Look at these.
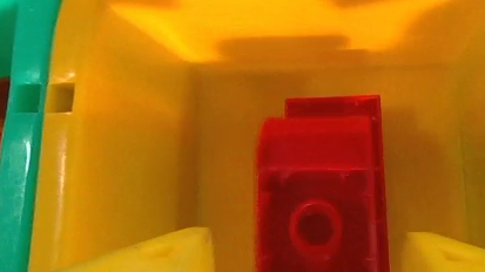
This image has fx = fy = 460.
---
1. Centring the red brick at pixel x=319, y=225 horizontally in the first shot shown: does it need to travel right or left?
left
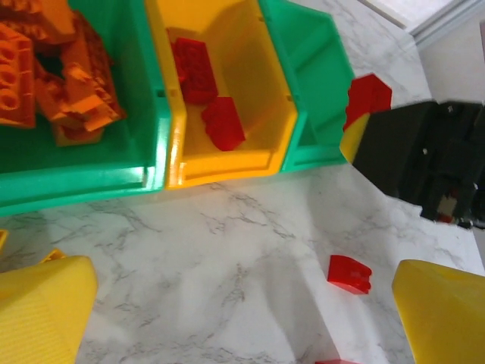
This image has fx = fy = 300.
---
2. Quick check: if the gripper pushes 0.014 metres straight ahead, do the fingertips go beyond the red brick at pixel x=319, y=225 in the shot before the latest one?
No
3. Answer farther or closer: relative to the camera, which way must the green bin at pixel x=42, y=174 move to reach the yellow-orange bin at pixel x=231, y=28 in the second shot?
farther
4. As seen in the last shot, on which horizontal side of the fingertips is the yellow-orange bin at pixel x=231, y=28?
left
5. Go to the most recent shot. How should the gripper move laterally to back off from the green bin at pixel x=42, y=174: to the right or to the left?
right
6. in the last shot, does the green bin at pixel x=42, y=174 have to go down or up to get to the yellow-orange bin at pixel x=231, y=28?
up
